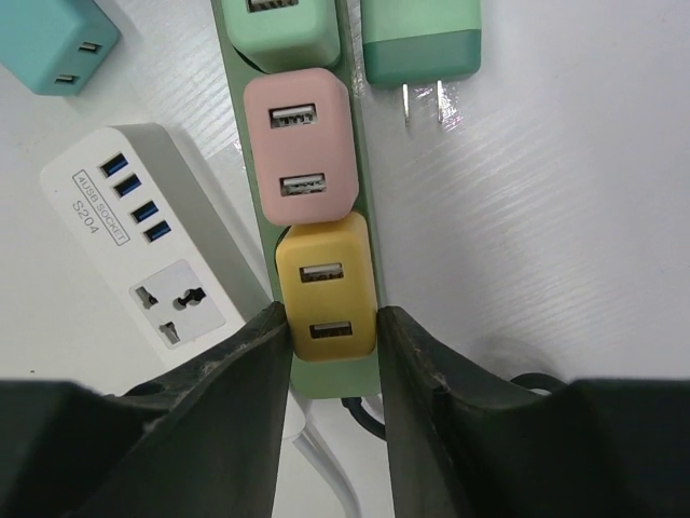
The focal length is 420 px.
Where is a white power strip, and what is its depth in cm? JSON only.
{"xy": [123, 189], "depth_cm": 17.5}
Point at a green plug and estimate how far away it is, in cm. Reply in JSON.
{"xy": [417, 40], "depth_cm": 14.6}
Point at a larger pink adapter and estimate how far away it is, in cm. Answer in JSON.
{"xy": [298, 110], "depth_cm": 10.9}
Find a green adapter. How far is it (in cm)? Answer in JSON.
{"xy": [281, 35], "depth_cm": 10.3}
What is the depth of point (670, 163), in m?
0.171
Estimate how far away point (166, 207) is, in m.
0.173
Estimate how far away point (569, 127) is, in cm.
17.1
